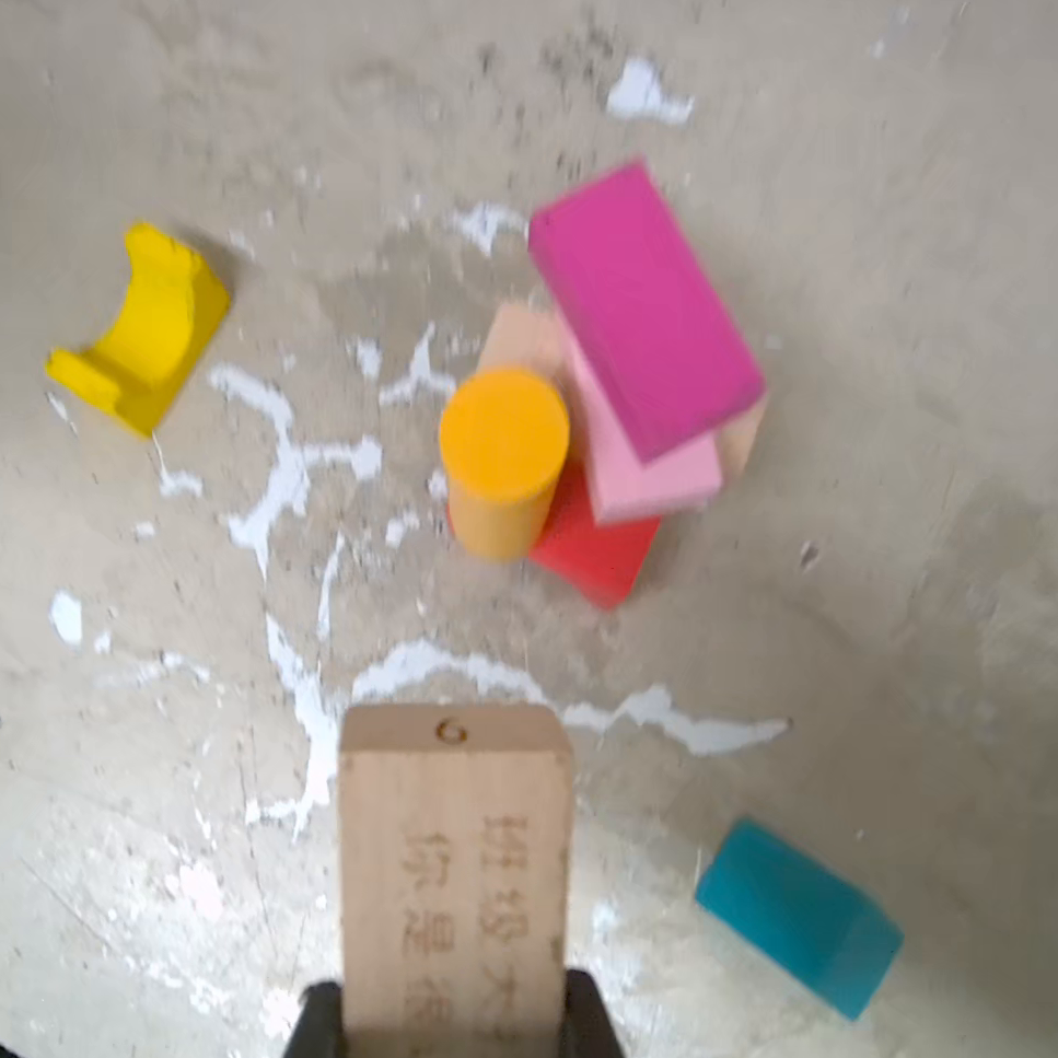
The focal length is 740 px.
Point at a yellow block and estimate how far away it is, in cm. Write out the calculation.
Position in the image: (509, 421)
Edge pixels: (440, 443), (555, 482)
Size in the image = sqrt((555 - 440)**2 + (482 - 443)**2) = 121 px
Real size ~ 2.7 cm
Distance = focal length * real size / size in the image = 740 * 2.7 / 121 = 16.5 cm
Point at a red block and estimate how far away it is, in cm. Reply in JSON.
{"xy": [589, 553], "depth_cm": 21.8}
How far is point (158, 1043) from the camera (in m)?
0.24
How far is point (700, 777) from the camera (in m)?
0.24
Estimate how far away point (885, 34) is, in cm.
26.7
